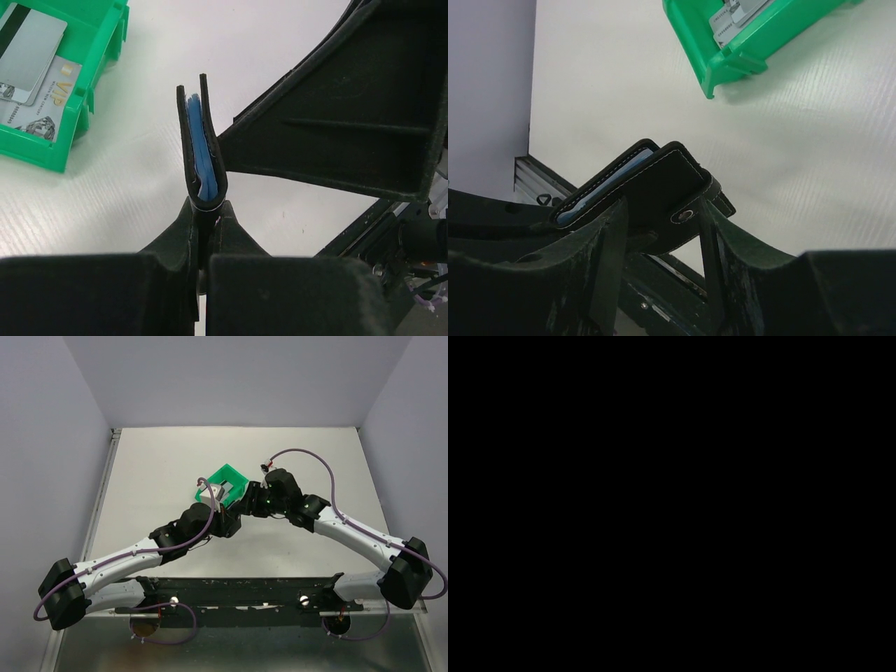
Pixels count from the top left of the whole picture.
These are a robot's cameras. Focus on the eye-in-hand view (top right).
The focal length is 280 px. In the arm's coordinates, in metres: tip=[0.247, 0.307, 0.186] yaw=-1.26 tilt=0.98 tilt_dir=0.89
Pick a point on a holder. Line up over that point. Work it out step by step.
Holder: at (651, 189)
Going straight down, the gripper lands at: (676, 202)
Gap right in the image ≈ -0.005 m
Gap up in the image ≈ 0.009 m
Image right, in the arm's axes = (cos(yaw), sin(yaw)) = (cos(-1.26), sin(-1.26)) = (0.306, -0.952)
Image up, in the arm's axes = (-sin(yaw), cos(yaw)) = (0.952, 0.306)
Move = gap right × image right + gap up × image up = -0.005 × (0.306, -0.952) + 0.009 × (0.952, 0.306) = (0.007, 0.008) m
Target = tip + move = (0.247, 0.307) + (0.007, 0.008) = (0.254, 0.315) m
Length of the move = √(0.007² + 0.008²) = 0.011 m
Lined up already (within 0.02 m)? 0.011 < 0.02, so yes
